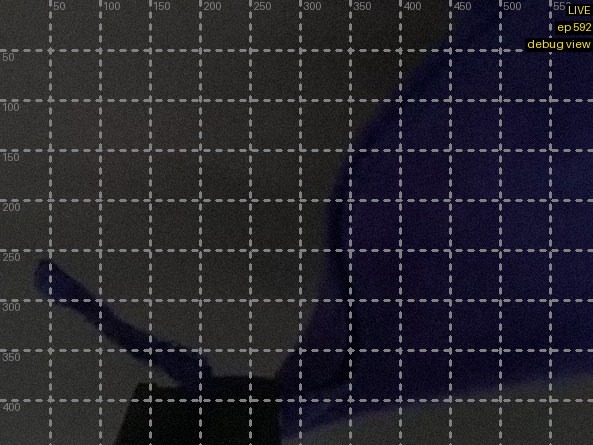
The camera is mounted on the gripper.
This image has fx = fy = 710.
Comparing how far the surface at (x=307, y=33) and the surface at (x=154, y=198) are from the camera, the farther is the surface at (x=154, y=198).
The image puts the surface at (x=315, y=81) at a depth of 8.3 in.
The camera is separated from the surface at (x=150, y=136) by 9.0 in.
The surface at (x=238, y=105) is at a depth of 8.6 in.
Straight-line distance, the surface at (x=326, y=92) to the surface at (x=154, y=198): 2.8 in.
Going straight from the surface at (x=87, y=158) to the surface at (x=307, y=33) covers 3.4 in.
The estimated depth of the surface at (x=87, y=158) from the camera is 9.2 in.
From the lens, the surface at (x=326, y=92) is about 8.4 in away.
